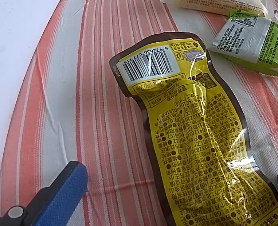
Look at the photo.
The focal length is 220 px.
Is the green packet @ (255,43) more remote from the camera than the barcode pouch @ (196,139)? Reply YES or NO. YES
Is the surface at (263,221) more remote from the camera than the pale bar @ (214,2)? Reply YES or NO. NO
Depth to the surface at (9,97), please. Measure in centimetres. 15.0 cm
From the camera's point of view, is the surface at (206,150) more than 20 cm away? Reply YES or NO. NO
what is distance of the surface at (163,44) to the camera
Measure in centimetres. 13.6 cm
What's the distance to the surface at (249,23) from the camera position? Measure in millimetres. 152 mm
